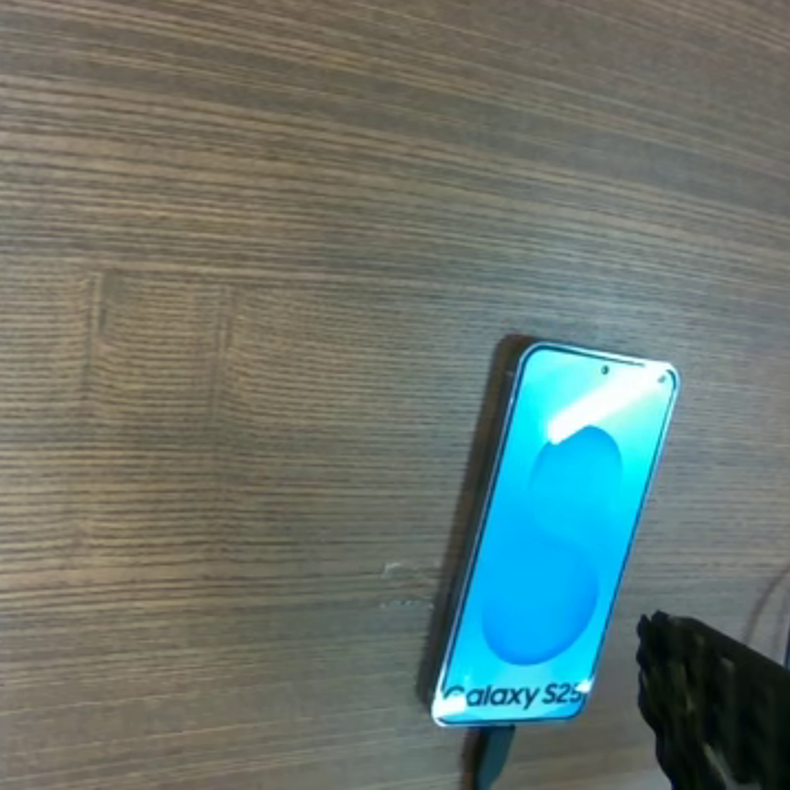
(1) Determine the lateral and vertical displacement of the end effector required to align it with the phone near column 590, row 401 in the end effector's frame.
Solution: 0.094 meters right, 0.040 meters down
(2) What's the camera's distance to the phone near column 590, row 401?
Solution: 0.251 meters
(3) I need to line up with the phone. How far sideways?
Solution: 0.094 meters right
